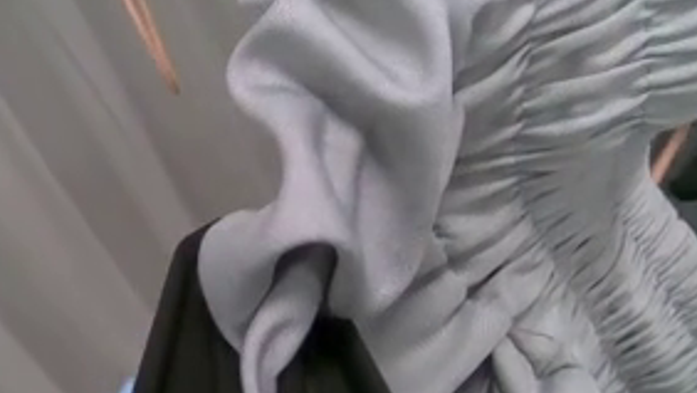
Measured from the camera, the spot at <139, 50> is 130 cm away.
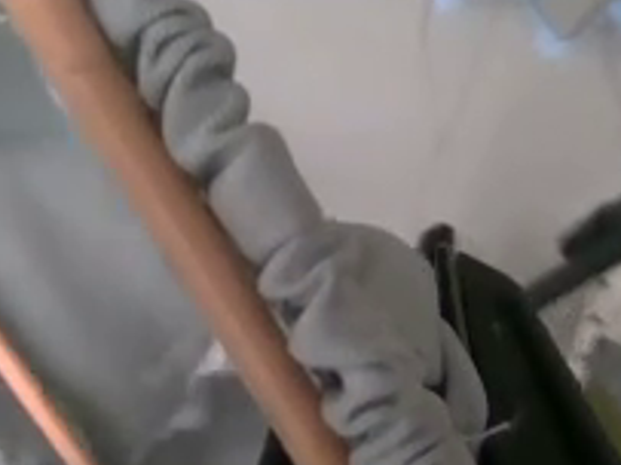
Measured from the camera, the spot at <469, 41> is 135 cm away.
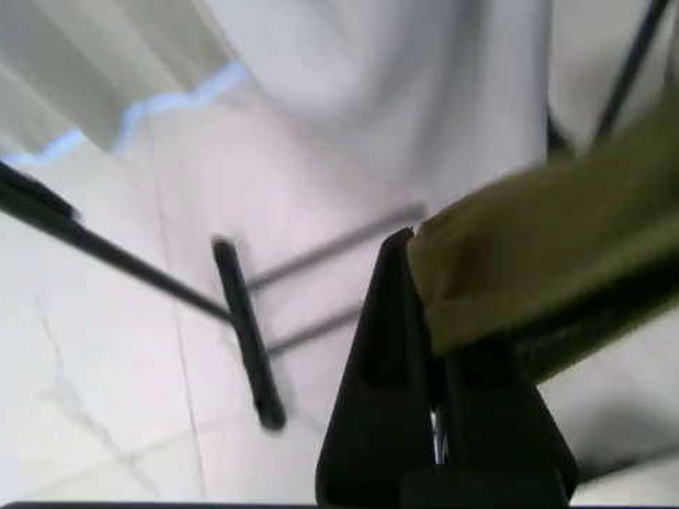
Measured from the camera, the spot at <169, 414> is 89 cm away.
